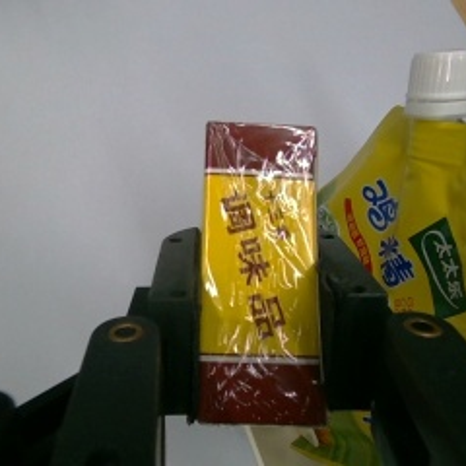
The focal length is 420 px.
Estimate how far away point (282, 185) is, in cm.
9.5
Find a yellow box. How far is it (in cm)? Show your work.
Pixel: (261, 282)
Endpoints: (262, 125), (262, 422)
Size in the image = 422 - 125 = 297 px
Real size ≈ 6.4 cm
Distance = focal length * real size / size in the image = 420 * 6.4 / 297 = 9.1 cm
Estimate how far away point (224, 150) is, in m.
0.096
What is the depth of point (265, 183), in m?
0.095
